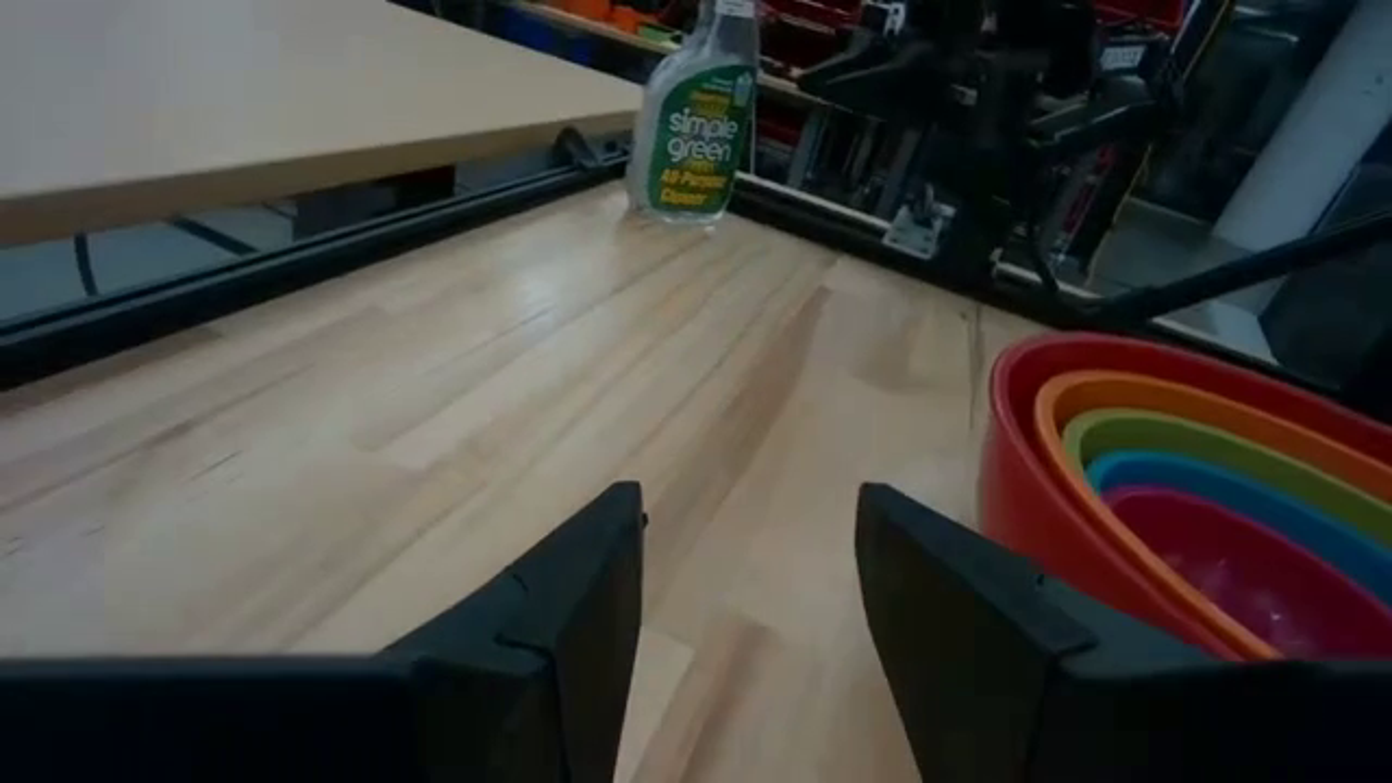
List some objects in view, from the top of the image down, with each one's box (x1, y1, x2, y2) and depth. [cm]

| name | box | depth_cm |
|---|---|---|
| green cleaner spray bottle | [626, 0, 759, 224] | 63.8 |
| magenta plastic bowl | [979, 333, 1392, 659] | 20.5 |
| orange plastic bowl | [1035, 370, 1392, 502] | 29.7 |
| green plastic bowl | [1064, 409, 1392, 546] | 30.4 |
| blue plastic bowl | [1088, 450, 1392, 607] | 29.9 |
| red plastic bowl | [1103, 487, 1392, 659] | 29.0 |

